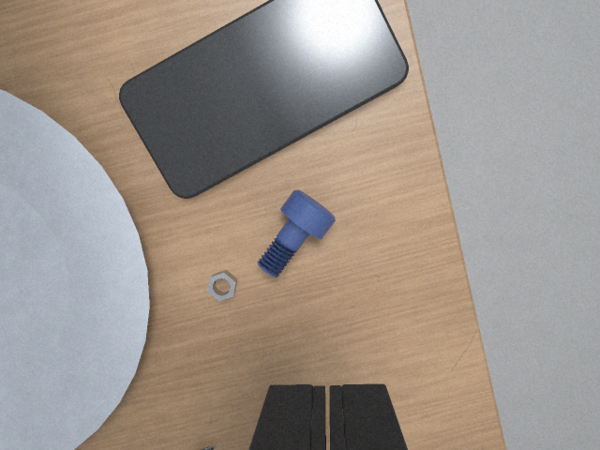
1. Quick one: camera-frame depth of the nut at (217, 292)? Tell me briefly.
0.311 meters or so.
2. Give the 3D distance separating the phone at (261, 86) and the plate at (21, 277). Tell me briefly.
Around 0.189 meters.
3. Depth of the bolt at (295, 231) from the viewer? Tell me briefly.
Close to 0.285 meters.
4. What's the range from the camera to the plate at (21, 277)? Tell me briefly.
Roughly 0.314 meters from the viewpoint.
